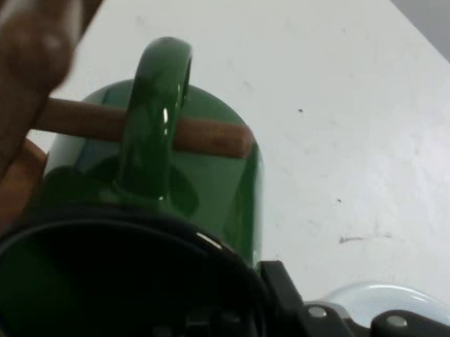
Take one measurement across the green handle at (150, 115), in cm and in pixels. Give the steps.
Real size ~ 1.3 cm
Edges: (127, 111), (177, 121)
Apparent size = sqrt((177 - 127)**2 + (121 - 111)**2) = 51 px
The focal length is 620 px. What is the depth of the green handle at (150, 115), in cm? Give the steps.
Distance from the camera = focal length * real size / apparent size = 620 * 1.3 / 51 = 15.8 cm
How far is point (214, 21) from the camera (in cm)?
44.5
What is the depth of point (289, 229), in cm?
40.2
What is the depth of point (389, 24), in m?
0.56
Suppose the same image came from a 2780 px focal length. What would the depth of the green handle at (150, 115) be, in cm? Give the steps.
Distance from the camera = focal length * real size / apparent size = 2780 * 1.3 / 51 = 70.9 cm
